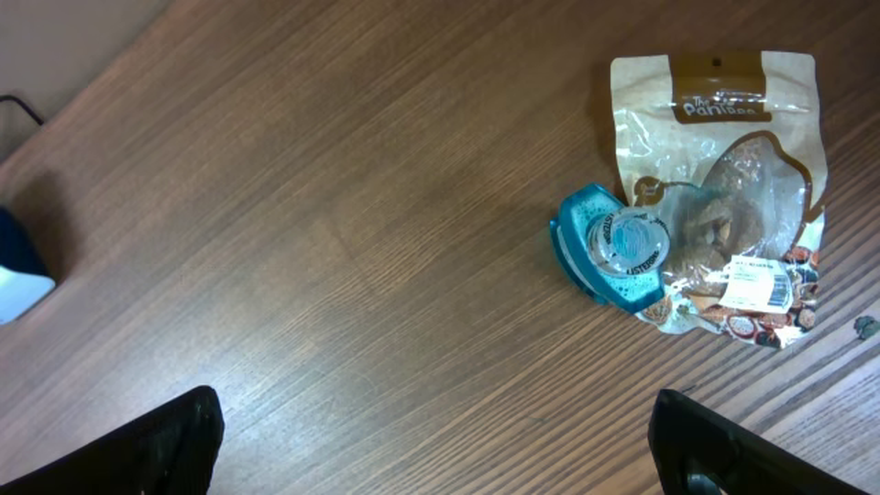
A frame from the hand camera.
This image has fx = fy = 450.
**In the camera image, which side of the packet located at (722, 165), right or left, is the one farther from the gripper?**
right

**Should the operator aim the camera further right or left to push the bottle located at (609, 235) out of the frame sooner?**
left

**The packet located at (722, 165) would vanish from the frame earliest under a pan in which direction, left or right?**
left

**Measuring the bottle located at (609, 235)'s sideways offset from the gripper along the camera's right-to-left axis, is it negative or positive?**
negative

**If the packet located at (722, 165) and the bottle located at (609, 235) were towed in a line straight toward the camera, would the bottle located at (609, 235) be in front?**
yes

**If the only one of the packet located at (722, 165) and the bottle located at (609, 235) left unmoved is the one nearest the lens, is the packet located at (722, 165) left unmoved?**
no

